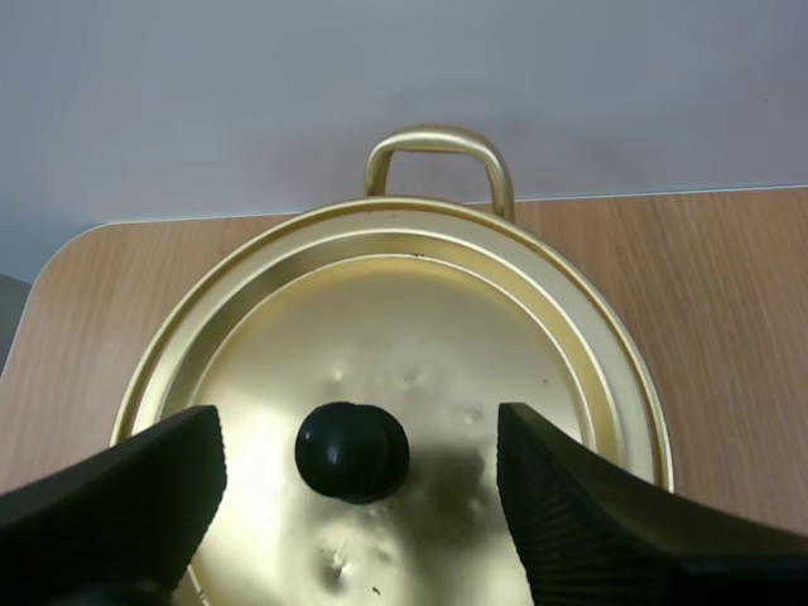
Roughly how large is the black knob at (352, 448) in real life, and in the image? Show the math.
True span ≈ 2.4 cm
Endpoints: (345, 500), (359, 404)
Apparent span = sqrt((359 - 345)^2 + (500 - 404)^2) = 97 px
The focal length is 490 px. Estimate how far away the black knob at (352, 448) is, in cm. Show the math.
Depth = focal length * true span / apparent span = 490 * 2.4 / 97 = 12.1 cm
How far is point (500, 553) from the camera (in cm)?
13.2
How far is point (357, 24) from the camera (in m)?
0.157
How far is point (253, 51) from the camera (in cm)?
16.8
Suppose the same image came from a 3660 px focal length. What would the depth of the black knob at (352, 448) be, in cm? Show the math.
Depth = focal length * true span / apparent span = 3660 * 2.4 / 97 = 90.6 cm
